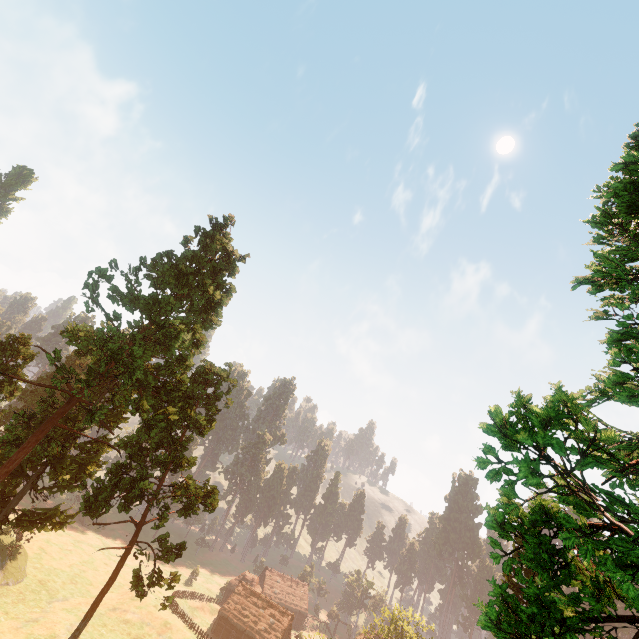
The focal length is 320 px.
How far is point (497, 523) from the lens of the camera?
4164 millimetres

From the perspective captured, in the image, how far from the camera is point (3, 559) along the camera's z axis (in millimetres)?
44062

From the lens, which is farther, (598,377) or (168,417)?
(168,417)

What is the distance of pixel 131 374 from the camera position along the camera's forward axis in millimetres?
25672

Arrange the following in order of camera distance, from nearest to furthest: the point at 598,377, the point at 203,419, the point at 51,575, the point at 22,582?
the point at 598,377
the point at 203,419
the point at 22,582
the point at 51,575

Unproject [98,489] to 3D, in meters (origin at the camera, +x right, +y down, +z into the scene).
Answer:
(-18.13, 13.95, 26.19)

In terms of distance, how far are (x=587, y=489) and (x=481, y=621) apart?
242 centimetres

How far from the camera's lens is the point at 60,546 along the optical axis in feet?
194

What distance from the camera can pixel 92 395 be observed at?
3594 cm

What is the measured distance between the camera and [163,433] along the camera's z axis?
29.0 m

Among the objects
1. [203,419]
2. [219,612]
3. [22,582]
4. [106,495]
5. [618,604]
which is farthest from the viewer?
[618,604]

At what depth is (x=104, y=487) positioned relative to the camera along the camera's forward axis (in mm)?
25953

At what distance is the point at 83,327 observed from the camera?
31.2 metres

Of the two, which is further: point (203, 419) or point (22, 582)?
point (22, 582)

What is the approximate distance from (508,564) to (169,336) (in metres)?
28.1

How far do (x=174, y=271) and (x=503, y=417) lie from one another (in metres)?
31.8

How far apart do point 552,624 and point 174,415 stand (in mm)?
27930

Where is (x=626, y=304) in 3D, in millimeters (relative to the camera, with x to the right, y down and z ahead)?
(4234, -213, 4406)

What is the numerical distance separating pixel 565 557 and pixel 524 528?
1.46ft

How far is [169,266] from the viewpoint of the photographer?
30438 millimetres

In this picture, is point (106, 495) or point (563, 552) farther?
point (106, 495)

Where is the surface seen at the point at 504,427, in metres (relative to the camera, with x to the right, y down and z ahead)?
(1.84, 1.08, 3.17)

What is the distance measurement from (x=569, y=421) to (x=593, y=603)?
1.93m
